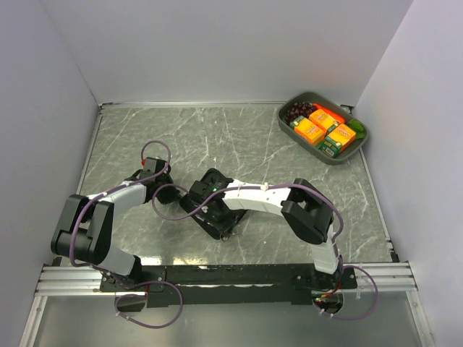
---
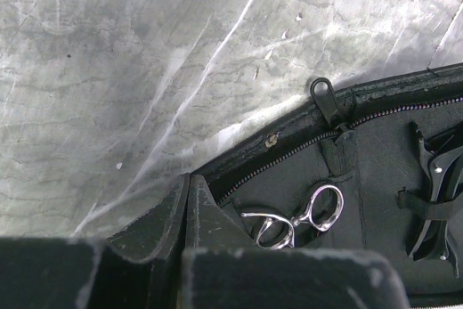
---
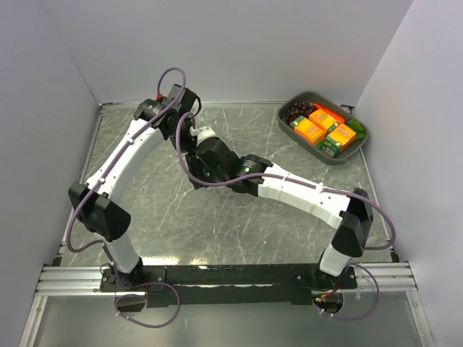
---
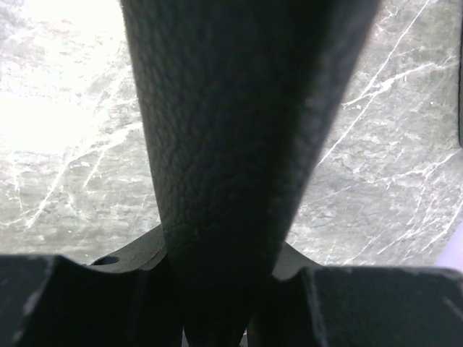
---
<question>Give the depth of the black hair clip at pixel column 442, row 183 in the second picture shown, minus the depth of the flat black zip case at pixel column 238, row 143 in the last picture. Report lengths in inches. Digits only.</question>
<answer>5.6</answer>
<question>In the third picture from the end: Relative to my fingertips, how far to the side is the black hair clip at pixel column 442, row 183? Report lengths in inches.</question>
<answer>right: 5.6</answer>
